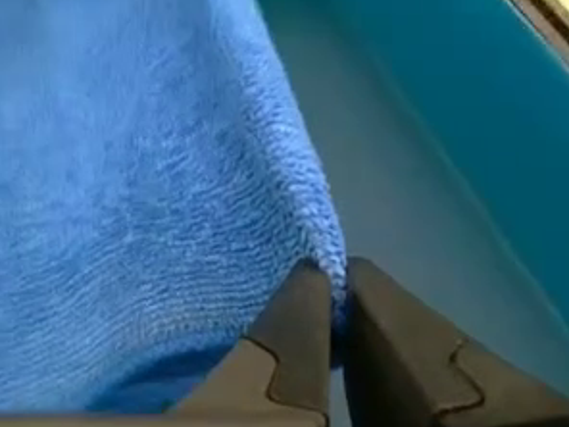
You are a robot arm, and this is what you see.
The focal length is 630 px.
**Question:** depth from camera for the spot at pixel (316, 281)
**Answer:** 94 mm

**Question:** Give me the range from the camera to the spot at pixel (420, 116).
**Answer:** 240 mm

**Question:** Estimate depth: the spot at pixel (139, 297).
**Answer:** 141 mm

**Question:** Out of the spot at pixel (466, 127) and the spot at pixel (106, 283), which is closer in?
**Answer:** the spot at pixel (106, 283)

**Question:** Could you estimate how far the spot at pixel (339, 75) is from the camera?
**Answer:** 248 mm

